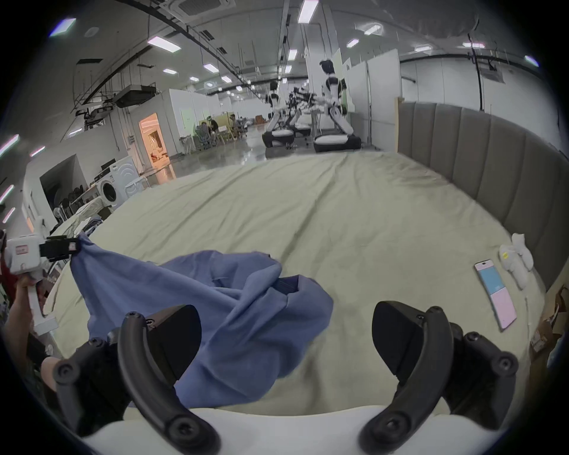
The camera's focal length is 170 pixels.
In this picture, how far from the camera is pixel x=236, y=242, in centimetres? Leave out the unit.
35.9
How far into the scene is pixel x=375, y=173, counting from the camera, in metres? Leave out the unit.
0.587
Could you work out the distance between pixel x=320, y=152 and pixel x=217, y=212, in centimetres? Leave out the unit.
227.5
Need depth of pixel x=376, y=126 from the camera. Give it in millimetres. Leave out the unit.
2424
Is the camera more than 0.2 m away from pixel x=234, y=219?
Yes.
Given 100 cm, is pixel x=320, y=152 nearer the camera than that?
No.
